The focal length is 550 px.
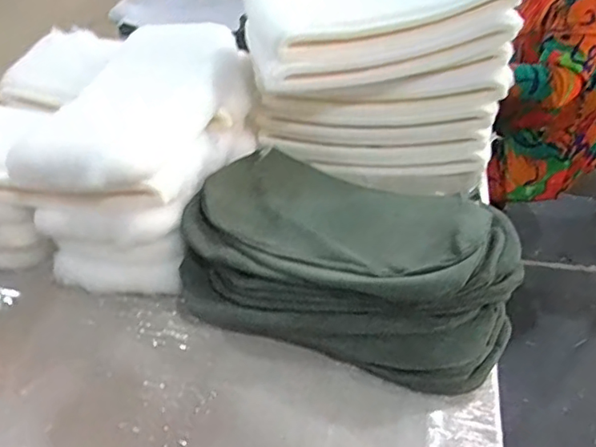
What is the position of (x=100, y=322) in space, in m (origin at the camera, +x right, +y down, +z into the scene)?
(-0.310, 0.156, 0.879)

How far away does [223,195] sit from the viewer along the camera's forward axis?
2.954 feet

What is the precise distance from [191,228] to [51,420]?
1.060 feet

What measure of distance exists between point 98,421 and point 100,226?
27.0cm

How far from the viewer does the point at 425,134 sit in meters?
1.066

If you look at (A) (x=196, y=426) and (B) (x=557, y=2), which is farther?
(B) (x=557, y=2)

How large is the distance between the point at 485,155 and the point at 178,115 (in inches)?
23.29

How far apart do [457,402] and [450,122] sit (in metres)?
0.540

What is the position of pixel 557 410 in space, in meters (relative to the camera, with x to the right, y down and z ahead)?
(0.738, 0.533, 1.517)

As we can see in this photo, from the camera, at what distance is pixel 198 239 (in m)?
0.837

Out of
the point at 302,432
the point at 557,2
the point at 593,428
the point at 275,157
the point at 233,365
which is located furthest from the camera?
the point at 593,428

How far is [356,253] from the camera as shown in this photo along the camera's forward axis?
0.791m

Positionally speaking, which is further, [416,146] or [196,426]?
[416,146]

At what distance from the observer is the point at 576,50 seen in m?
1.201

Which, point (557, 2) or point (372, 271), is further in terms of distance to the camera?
point (557, 2)

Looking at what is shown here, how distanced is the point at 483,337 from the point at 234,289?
36.4 cm

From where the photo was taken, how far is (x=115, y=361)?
825 mm

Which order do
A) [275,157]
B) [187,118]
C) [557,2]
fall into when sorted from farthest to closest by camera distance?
[557,2], [275,157], [187,118]

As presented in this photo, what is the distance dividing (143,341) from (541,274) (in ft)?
4.887

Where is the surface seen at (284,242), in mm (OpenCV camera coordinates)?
(-19, 28, 820)

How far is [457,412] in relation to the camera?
728 mm

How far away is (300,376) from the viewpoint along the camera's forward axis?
2.569ft

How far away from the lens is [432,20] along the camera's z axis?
0.960 meters
